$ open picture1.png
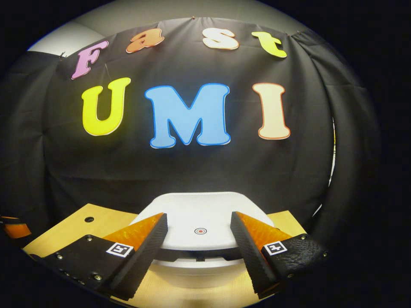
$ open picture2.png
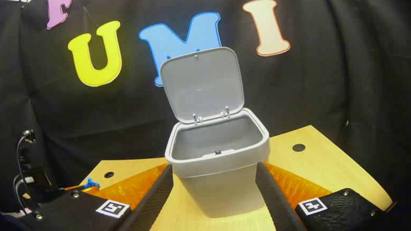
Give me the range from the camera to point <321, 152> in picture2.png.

It's 0.547 metres away.

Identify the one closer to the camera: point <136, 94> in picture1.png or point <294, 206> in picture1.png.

Closer: point <136, 94> in picture1.png

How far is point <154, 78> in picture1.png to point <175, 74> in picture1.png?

Around 0.099 metres.

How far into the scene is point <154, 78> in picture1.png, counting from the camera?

0.499 metres, roughly.

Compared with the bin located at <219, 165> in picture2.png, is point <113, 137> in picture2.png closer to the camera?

No

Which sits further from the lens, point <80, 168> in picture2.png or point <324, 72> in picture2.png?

Point <80, 168> in picture2.png, by depth.

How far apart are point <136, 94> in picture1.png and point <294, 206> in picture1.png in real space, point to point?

Somewhere around 1.032 metres.

